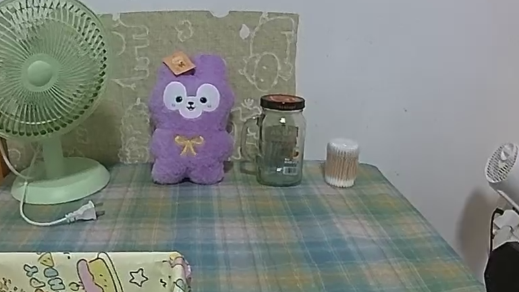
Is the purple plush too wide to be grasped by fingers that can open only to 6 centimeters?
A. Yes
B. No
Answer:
A
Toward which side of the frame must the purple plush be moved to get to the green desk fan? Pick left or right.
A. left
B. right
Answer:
A
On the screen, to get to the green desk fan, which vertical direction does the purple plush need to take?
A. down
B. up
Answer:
B
